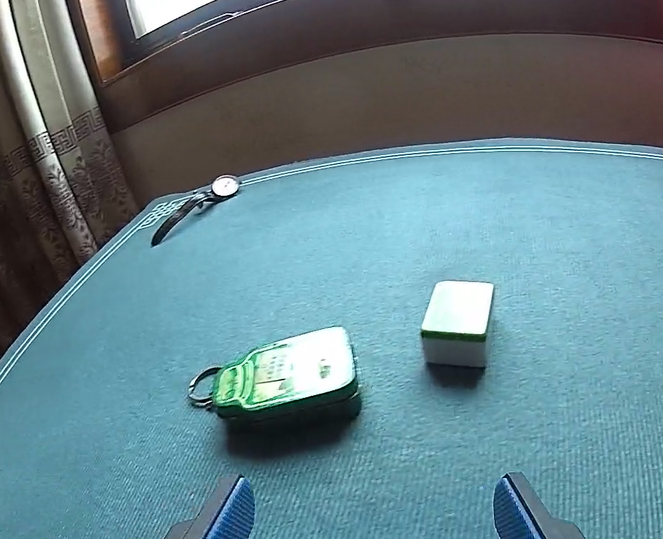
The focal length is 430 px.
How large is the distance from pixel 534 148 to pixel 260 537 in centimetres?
42.4

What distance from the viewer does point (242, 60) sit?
0.649 meters

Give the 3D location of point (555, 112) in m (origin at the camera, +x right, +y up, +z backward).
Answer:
(0.311, 0.245, -0.541)

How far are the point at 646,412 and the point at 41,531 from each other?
0.297m

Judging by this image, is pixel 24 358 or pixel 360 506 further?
pixel 24 358

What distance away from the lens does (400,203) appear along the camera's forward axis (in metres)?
0.342

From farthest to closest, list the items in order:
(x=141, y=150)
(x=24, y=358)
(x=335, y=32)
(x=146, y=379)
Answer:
(x=141, y=150) > (x=335, y=32) > (x=24, y=358) > (x=146, y=379)

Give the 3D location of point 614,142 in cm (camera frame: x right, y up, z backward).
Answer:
(40.4, 21.3, -52.3)

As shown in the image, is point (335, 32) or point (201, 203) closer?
point (201, 203)

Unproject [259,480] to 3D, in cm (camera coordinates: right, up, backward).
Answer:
(-3.1, -8.4, -15.8)

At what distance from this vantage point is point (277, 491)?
15.2 centimetres

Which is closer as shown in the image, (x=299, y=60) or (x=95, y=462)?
(x=95, y=462)

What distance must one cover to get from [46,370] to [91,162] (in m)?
0.610

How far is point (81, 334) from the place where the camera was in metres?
0.322

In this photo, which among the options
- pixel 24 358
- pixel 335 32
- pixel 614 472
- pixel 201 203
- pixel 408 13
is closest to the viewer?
pixel 614 472

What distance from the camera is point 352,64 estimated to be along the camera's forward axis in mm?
607

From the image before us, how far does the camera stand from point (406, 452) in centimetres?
15.3

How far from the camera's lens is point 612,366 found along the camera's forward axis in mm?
158

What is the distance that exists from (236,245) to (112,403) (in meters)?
0.172

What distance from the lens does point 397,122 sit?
2.071 feet

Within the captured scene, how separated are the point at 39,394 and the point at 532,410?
1.082ft

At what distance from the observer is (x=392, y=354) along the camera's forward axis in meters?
0.201

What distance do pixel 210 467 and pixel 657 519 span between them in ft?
0.597
